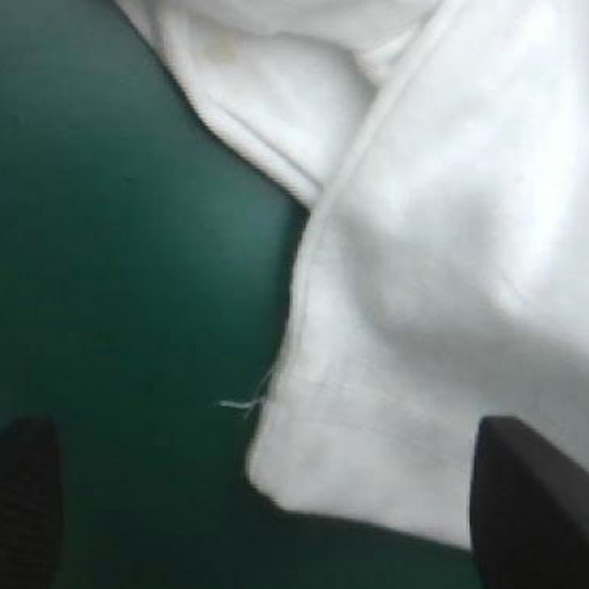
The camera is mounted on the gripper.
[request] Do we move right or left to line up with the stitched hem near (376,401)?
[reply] right
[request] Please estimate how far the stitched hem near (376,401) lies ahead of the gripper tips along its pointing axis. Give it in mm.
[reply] 31
